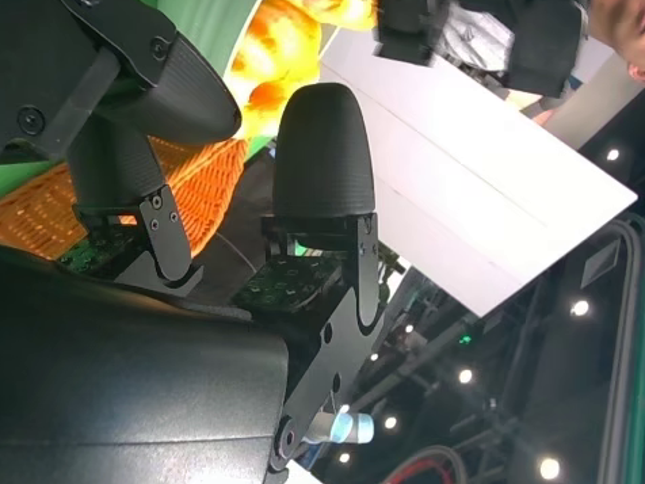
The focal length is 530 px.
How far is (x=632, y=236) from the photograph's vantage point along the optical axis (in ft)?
14.362

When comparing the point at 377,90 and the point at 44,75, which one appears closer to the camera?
the point at 44,75

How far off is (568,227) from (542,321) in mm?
2747

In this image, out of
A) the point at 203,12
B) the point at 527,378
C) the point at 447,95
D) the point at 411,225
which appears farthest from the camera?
the point at 527,378

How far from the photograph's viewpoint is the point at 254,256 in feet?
3.835

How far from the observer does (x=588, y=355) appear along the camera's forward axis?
163.44 inches

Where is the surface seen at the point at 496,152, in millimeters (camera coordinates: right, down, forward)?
(816, -423, 2502)

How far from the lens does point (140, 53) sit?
3.02 inches

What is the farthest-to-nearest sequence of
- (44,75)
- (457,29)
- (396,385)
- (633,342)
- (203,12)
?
(396,385), (633,342), (457,29), (203,12), (44,75)

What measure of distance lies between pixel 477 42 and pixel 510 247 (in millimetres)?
1866

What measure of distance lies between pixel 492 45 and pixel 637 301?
135.13 inches

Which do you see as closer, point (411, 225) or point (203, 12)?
point (203, 12)

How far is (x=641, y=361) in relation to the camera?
3.445m

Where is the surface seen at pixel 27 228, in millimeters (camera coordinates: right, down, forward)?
(-200, -9, 345)

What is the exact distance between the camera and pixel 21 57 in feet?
0.206

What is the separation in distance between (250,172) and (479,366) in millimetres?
4714

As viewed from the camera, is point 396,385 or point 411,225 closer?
point 411,225

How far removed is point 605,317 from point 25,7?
488.3cm

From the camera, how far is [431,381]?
5.810 meters

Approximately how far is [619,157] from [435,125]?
142.71 inches

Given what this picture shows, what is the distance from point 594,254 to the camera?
16.323 feet

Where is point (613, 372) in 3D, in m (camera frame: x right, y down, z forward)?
(1.854, 0.829, 3.488)

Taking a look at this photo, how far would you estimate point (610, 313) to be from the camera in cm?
429.1
